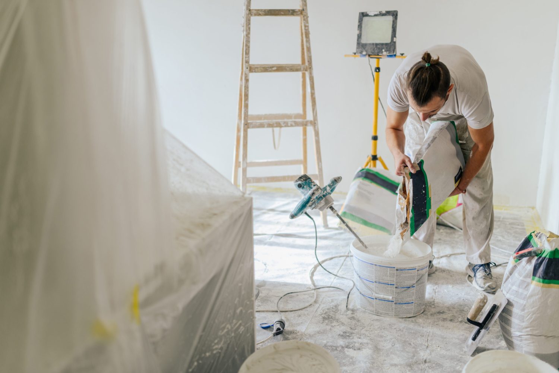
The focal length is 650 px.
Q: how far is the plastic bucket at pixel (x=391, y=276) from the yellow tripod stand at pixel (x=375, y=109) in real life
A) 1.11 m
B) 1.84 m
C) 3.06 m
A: B) 1.84 m
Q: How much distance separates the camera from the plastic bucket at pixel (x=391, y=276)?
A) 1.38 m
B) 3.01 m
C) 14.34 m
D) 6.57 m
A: B) 3.01 m
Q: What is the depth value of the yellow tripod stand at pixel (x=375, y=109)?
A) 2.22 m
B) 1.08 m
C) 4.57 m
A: C) 4.57 m
